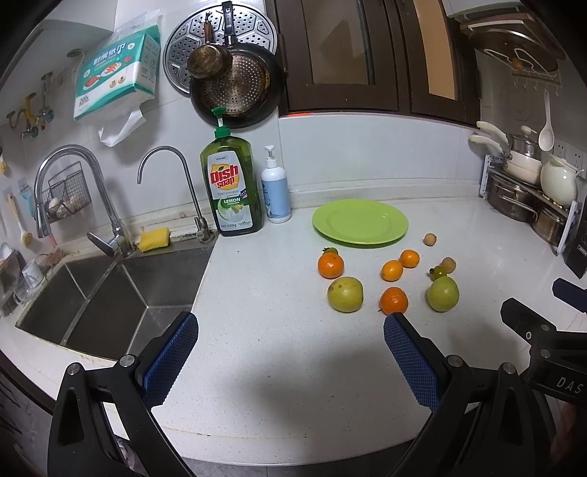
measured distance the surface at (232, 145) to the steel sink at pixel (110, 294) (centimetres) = 50.9
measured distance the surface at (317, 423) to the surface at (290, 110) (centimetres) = 66.9
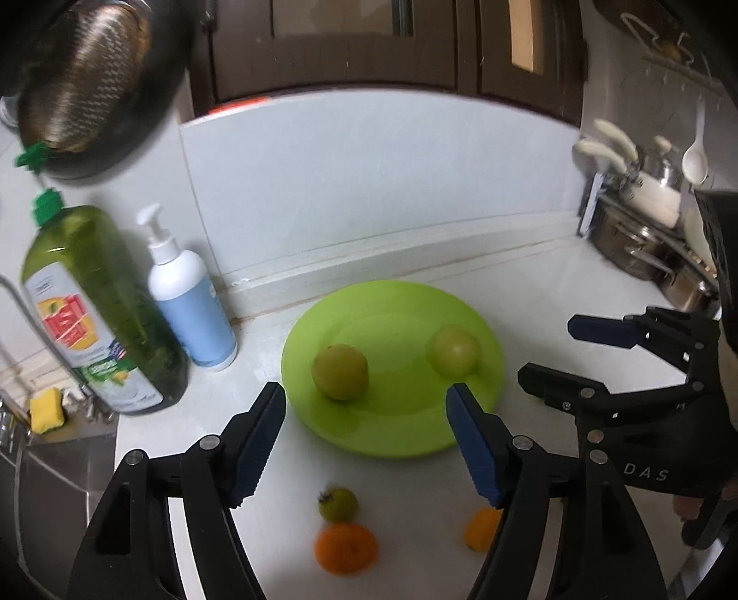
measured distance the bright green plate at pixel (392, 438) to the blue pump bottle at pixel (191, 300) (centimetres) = 20.9
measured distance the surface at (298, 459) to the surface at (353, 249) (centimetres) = 25.6
